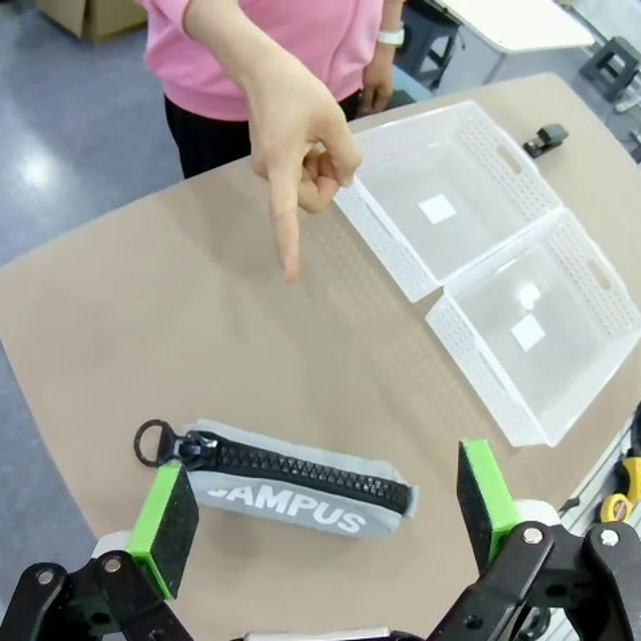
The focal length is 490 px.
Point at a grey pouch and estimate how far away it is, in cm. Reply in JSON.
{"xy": [246, 473], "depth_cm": 37.3}
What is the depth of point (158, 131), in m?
1.73
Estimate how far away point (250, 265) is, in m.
0.55
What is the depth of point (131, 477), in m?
0.44
